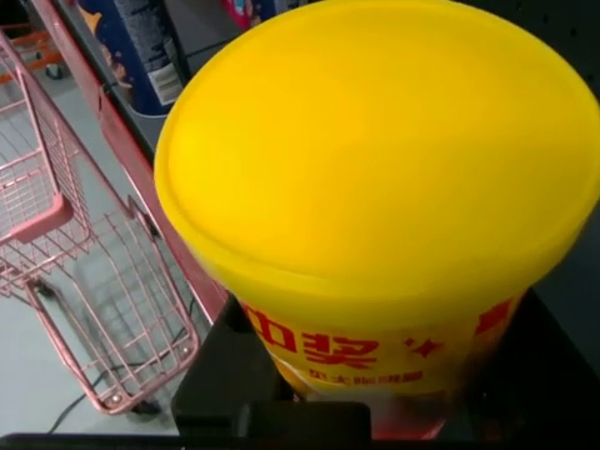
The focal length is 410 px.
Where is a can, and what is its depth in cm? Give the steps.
Location: (129, 24)
Endpoints: (108, 64), (173, 32)
Size in pixels = sqrt((173 - 108)^2 + (64 - 32)^2) = 72 px
True size ≈ 6.0 cm
Depth = focal length * true size / size in pixels = 410 * 6.0 / 72 = 34.2 cm
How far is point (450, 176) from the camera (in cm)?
5.3
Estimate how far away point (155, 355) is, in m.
1.129
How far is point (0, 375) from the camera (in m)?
1.171
